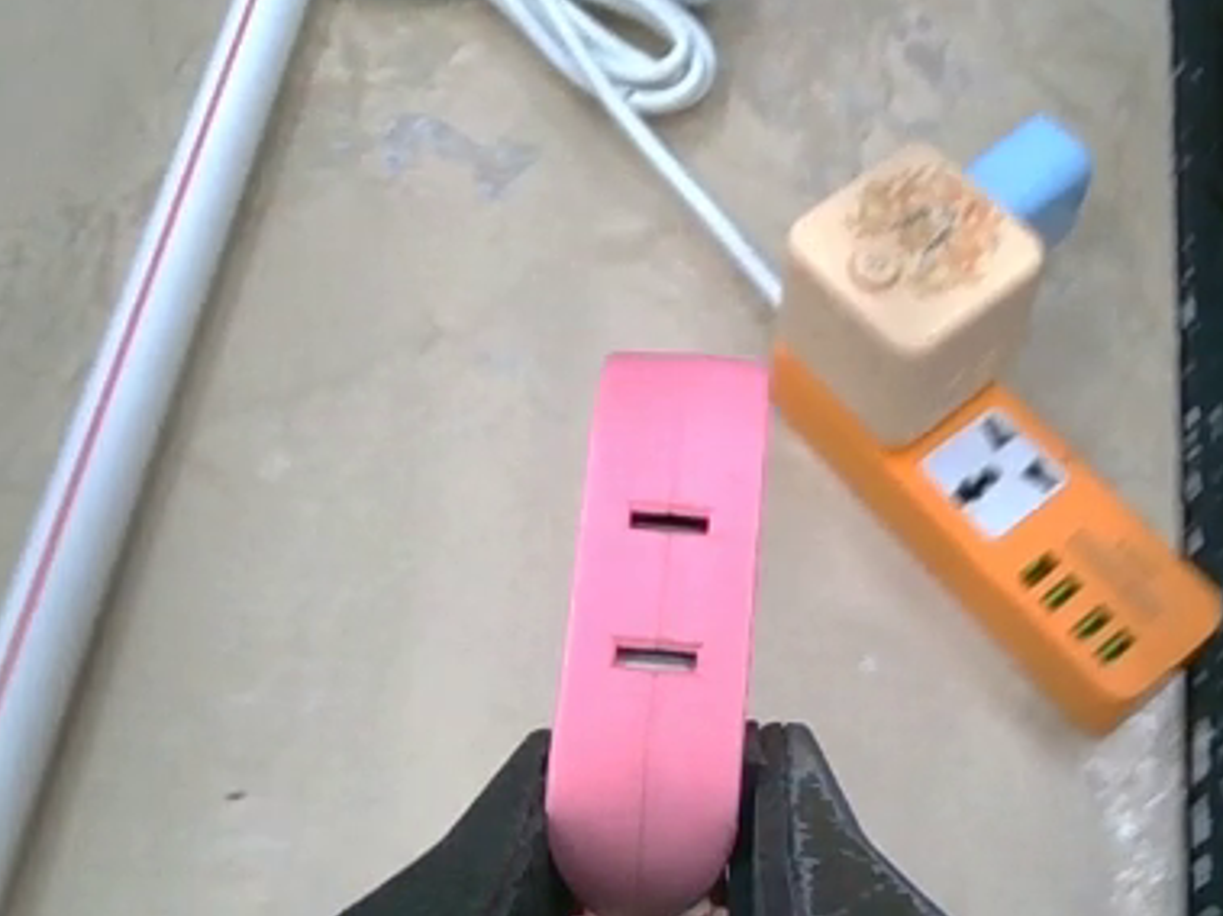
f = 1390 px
The distance between the lens and the light blue plug @ <1027, 172> is 41.1 cm.
The photo places the beige cube socket @ <914, 266> at a depth of 38.2 cm.
The beige cube socket @ <914, 266> is roughly 6.9 cm across.
The real-world distance between the beige cube socket @ <914, 266> and the light blue plug @ <1027, 172> is approximately 5.8 cm.
